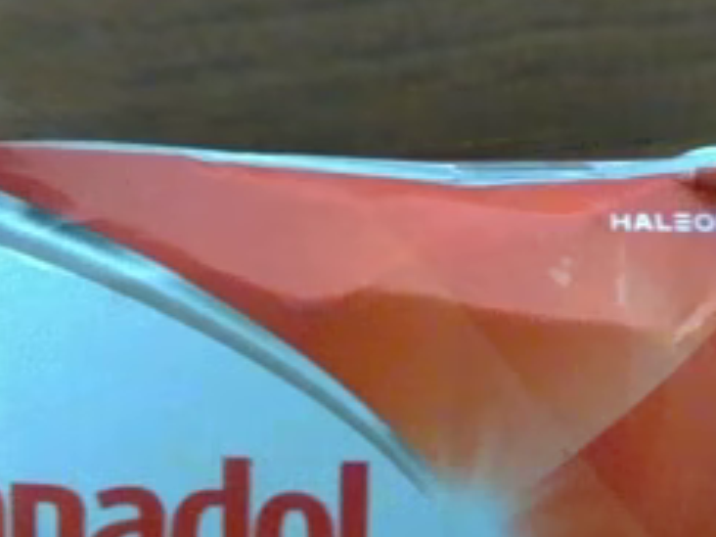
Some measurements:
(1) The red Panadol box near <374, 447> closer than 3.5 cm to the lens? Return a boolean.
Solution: False
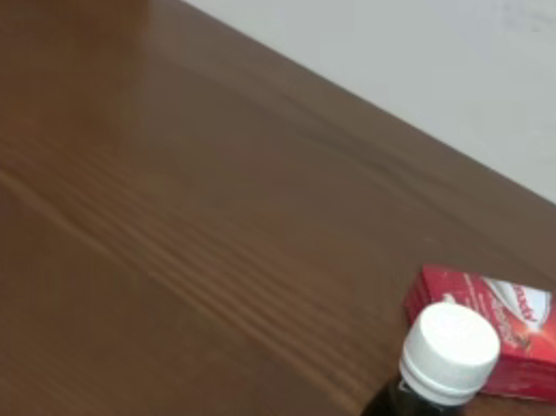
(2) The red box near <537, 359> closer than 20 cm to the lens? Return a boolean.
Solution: False
